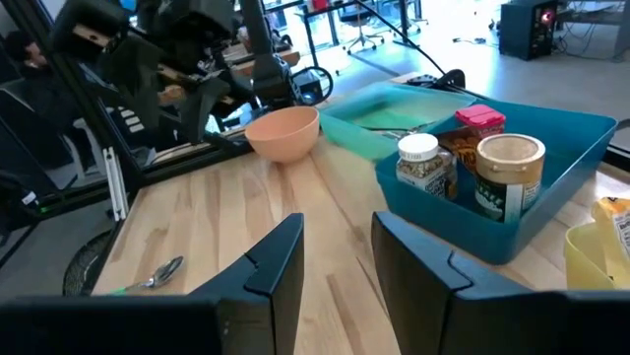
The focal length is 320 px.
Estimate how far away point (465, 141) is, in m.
0.374
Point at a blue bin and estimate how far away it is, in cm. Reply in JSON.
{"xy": [574, 133], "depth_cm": 42.8}
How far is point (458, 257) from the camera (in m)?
0.072
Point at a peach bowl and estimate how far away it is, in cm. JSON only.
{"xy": [291, 142], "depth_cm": 58.3}
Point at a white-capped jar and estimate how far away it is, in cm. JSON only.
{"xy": [427, 163], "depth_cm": 36.2}
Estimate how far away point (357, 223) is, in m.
0.444
